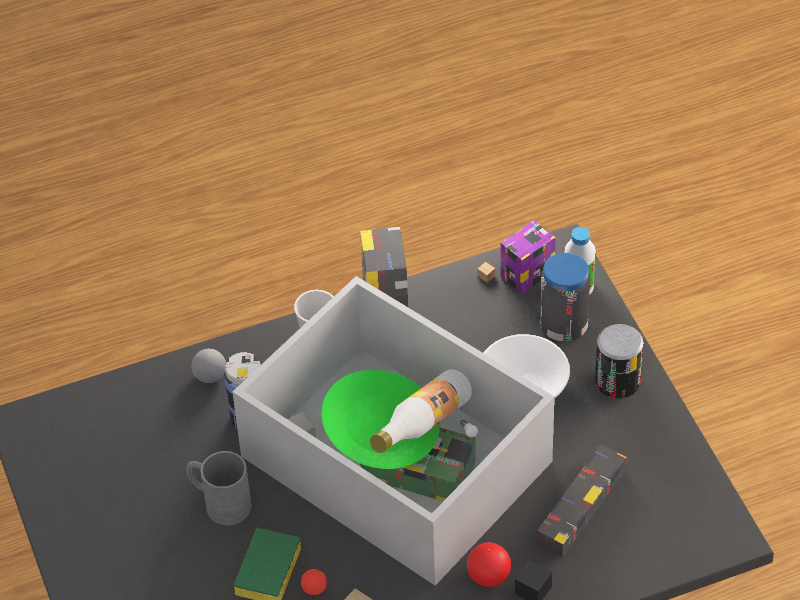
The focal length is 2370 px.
Looking through the camera, the sponge at <267, 565> is about 364 cm away.
Looking through the camera, the block at <486, 272> is about 402 cm away.
Looking through the camera, the can at <618, 361> is about 378 cm away.
Looking through the camera, pixel <296, 290> is about 496 cm away.
Looking through the camera, the ball at <313, 582> is about 361 cm away.
Looking through the camera, pixel <427, 258> is about 501 cm away.
The vector from pixel <427, 258> to the block at <486, 272> has a length of 99 cm.
Comparing pixel <554, 282> with pixel <655, 275>, the object at greater depth is pixel <655, 275>.
